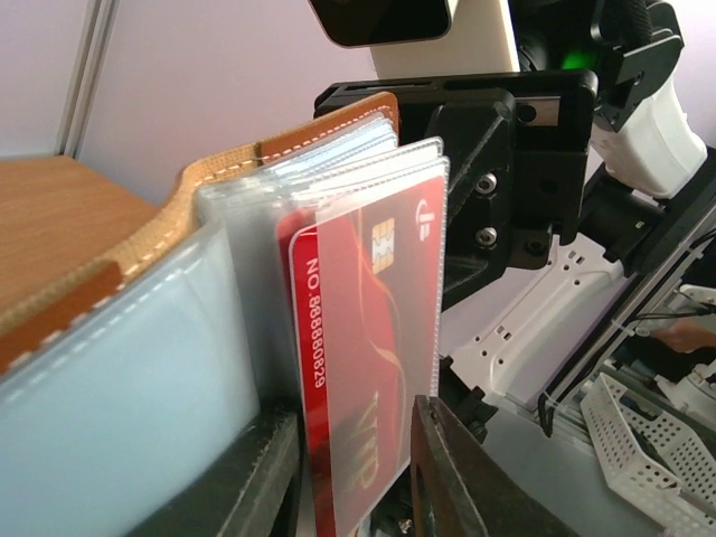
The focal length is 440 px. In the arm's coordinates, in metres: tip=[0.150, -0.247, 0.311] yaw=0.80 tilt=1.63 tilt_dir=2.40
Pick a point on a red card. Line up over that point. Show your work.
Red card: pixel (369, 336)
Where the gripper would land: (357, 420)
Offset right in the image ~ -0.006 m, after correcting for the viewing angle (in raw pixels, the point is right of the landing spot)
Offset up in the image ~ 0.006 m
Image right, in the arm's axes = (cos(yaw), sin(yaw)) = (cos(0.80), sin(0.80)) = (0.697, 0.717)
Image up, in the arm's axes = (-sin(yaw), cos(yaw)) = (-0.717, 0.697)
Move = offset right * image right + offset up * image up = -0.006 * (0.697, 0.717) + 0.006 * (-0.717, 0.697) = (-0.008, 0.000) m
Target = tip + move = (0.150, -0.247) + (-0.008, 0.000) = (0.142, -0.247) m
Length of the move = sqrt((-0.008)**2 + 0.000**2) = 0.008 m
Already lined up (within 0.02 m)? 0.008 < 0.02, so yes
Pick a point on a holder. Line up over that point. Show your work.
Holder: pixel (123, 380)
Where the gripper would land: (357, 420)
Offset right in the image ~ -0.041 m
Offset up in the image ~ -0.031 m, after correcting for the viewing angle (in raw pixels, the point is above the landing spot)
Image right, in the arm's axes = (cos(yaw), sin(yaw)) = (cos(0.80), sin(0.80)) = (0.697, 0.717)
Image up, in the arm's axes = (-sin(yaw), cos(yaw)) = (-0.717, 0.697)
Move = offset right * image right + offset up * image up = -0.041 * (0.697, 0.717) + (-0.031) * (-0.717, 0.697) = (-0.006, -0.051) m
Target = tip + move = (0.150, -0.247) + (-0.006, -0.051) = (0.144, -0.298) m
Length of the move = sqrt((-0.006)**2 + (-0.051)**2) = 0.051 m
Already lined up (within 0.02 m)? 0.051 >= 0.02, so no
